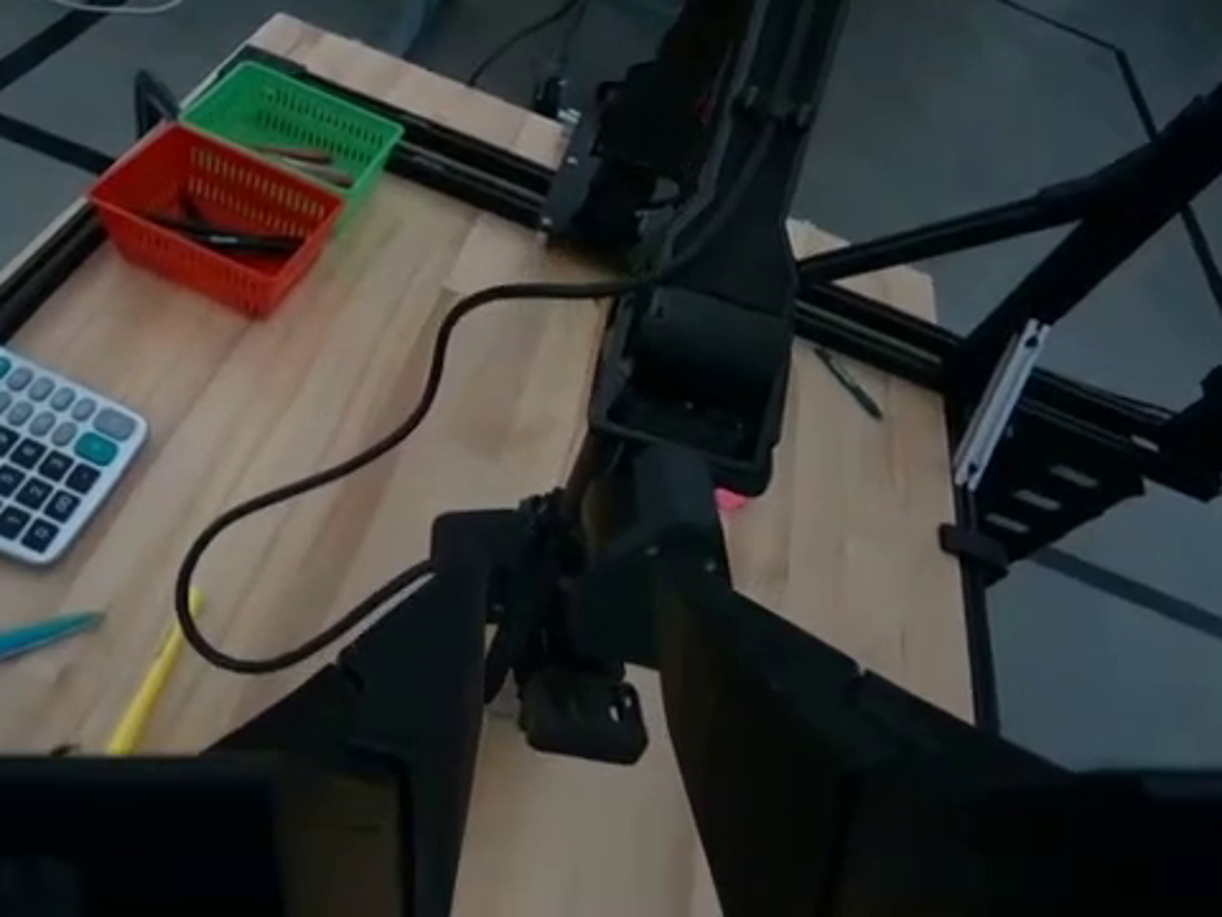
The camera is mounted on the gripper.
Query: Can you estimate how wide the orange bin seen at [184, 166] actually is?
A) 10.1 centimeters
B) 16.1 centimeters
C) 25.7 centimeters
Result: B
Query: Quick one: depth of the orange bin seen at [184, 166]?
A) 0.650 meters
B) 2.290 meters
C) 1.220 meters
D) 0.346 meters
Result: A
